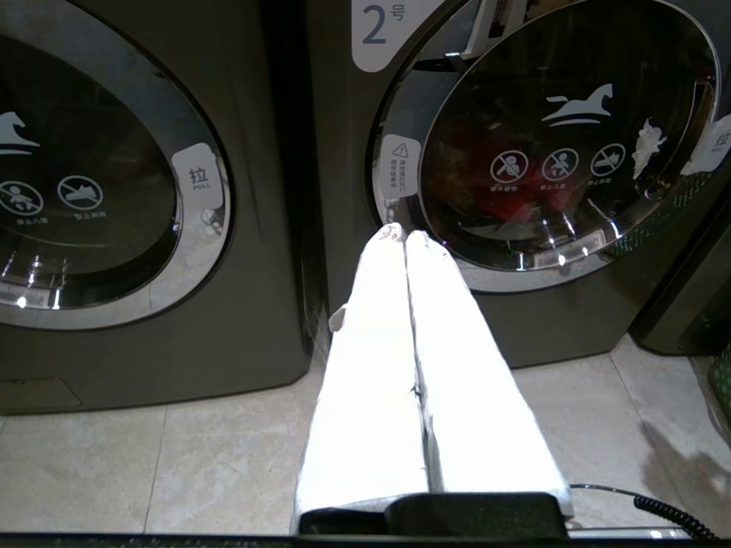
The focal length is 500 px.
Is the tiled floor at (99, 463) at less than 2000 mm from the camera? Yes
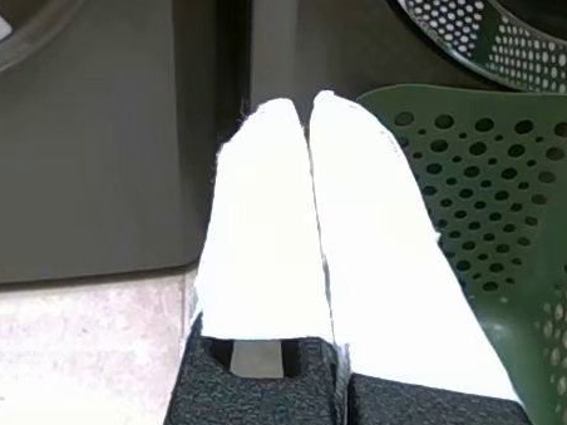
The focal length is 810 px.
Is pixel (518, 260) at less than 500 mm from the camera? No
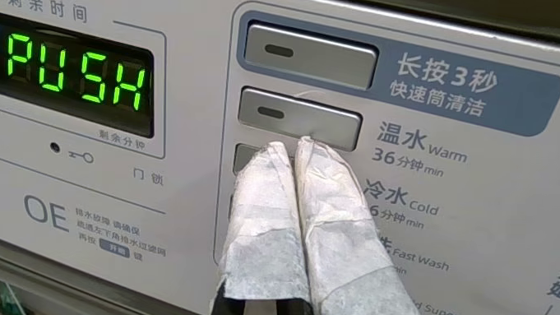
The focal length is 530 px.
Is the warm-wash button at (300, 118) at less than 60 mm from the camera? No
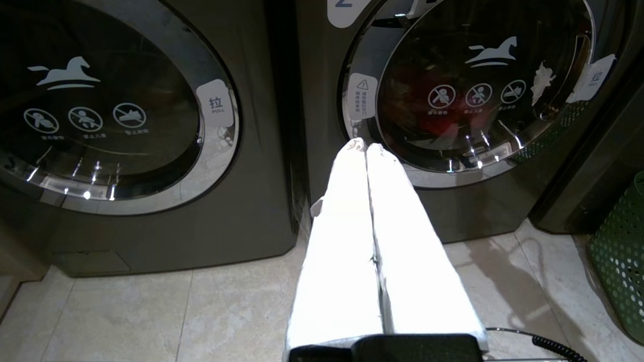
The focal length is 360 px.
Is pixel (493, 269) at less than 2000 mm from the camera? Yes
